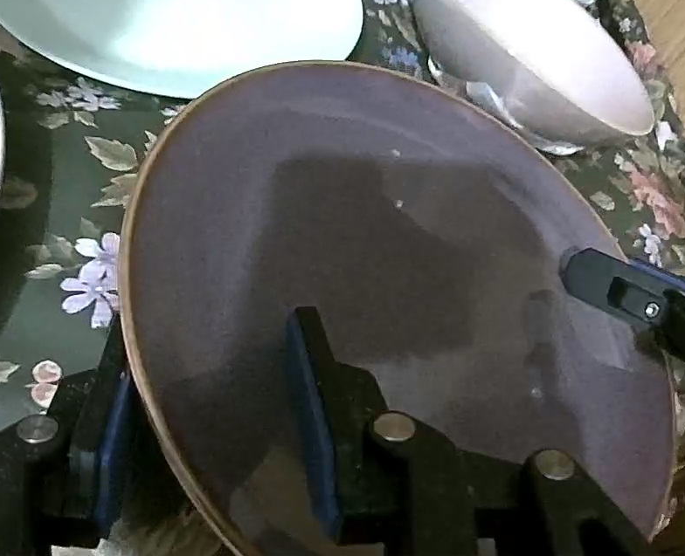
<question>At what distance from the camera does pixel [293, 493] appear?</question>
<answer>11.0 cm.</answer>
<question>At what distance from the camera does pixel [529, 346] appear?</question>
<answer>18.3 cm.</answer>
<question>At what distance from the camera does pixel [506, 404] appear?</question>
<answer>16.7 cm.</answer>
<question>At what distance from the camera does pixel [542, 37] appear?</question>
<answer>29.8 cm.</answer>
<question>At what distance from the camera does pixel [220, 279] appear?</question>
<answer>13.5 cm.</answer>
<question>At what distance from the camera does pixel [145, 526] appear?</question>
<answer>11.8 cm.</answer>
